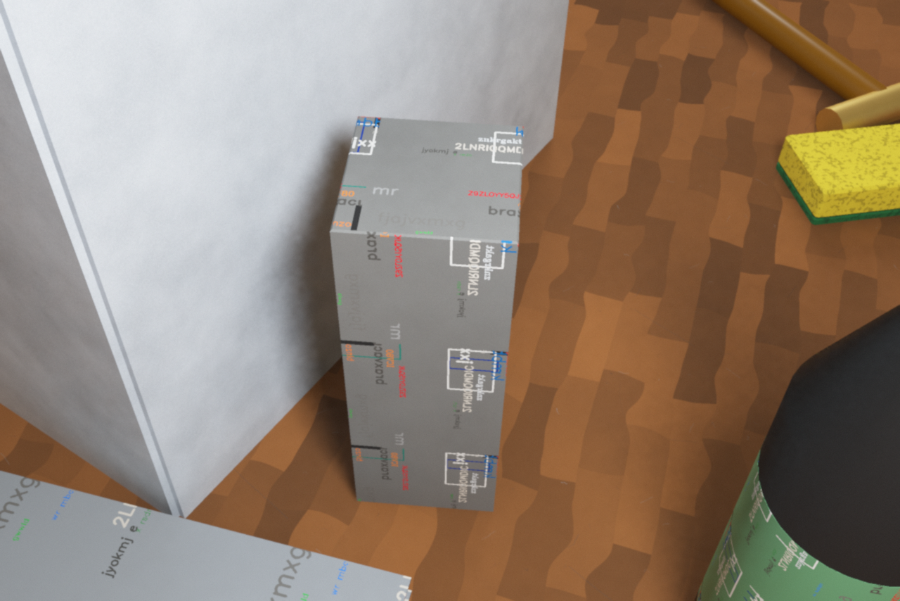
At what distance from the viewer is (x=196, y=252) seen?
416 millimetres

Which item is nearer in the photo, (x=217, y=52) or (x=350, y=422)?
(x=217, y=52)

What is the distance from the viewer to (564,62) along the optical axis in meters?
0.796

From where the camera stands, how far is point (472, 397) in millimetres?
437

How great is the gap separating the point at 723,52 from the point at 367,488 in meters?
0.514

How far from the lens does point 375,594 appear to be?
18.07 inches

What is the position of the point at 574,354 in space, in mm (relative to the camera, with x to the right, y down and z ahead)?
(75, 32, 582)

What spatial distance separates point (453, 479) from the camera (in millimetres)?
487

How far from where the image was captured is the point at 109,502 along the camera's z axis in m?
0.491

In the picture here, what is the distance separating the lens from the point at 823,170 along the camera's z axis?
2.158ft

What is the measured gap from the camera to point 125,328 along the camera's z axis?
39.7 centimetres

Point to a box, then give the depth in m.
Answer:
(427, 305), 0.394 m

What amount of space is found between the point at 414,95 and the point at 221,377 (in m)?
0.181

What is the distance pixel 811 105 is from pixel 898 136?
91 mm

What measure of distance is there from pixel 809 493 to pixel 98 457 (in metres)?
0.358

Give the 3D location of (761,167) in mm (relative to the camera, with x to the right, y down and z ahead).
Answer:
(228, -98, 707)

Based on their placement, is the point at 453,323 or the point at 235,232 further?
the point at 235,232
